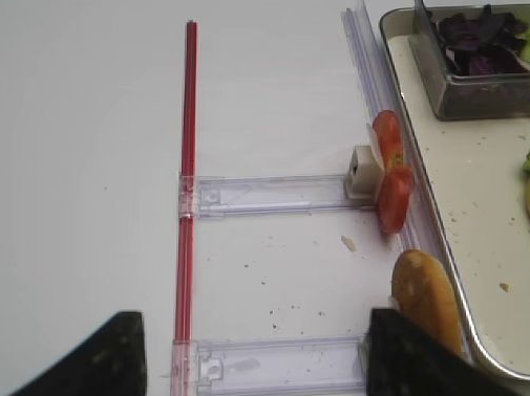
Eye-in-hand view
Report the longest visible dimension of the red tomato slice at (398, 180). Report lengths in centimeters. Estimated 4.7 centimeters.
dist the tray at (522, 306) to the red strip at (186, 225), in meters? About 0.245 meters.
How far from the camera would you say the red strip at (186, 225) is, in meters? Around 0.394 meters.
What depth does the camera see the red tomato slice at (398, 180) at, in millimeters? 348 millimeters, roughly.
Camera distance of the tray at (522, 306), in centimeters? Roughly 35.3 centimeters.
